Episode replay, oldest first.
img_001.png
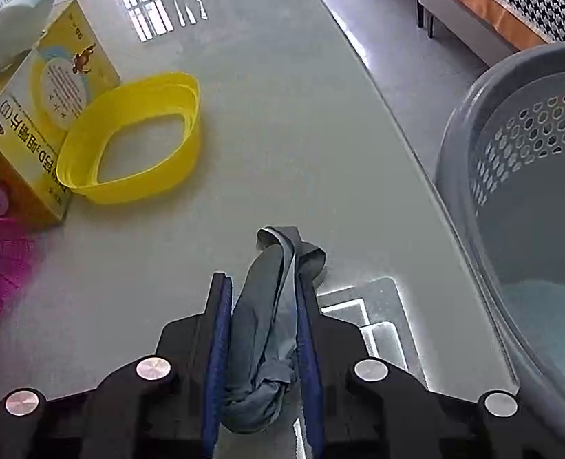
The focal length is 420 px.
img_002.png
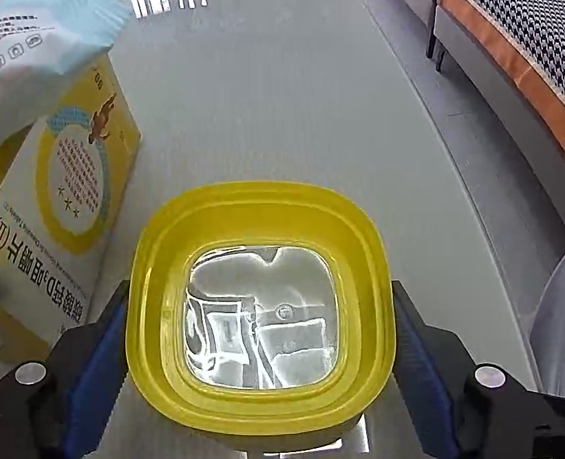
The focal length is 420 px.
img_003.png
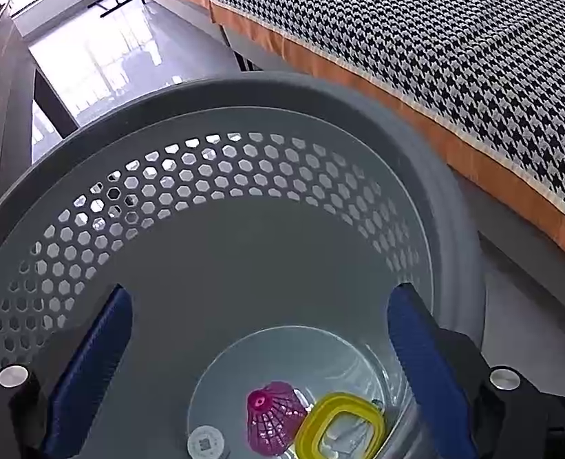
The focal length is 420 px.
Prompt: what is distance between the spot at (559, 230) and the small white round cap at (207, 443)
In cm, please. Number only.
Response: 47.1

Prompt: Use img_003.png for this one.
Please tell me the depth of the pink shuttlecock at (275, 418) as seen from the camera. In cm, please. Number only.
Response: 30.9

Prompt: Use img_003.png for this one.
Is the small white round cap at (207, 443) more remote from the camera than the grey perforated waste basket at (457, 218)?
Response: yes

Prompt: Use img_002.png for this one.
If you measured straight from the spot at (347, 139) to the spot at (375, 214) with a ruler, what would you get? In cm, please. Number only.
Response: 4.1

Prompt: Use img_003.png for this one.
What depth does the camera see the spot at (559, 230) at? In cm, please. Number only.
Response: 46.0

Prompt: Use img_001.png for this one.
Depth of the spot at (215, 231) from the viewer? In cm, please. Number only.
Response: 16.2

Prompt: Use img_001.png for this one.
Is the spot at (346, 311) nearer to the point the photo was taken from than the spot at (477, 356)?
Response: no

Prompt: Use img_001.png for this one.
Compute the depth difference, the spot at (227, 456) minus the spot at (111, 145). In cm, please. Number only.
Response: -8.7

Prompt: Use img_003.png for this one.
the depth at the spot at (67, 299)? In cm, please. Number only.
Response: 24.7

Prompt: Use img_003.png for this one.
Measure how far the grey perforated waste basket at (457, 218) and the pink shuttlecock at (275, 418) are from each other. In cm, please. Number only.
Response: 24.4

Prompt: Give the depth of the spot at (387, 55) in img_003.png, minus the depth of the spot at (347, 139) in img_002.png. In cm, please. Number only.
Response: 46.3

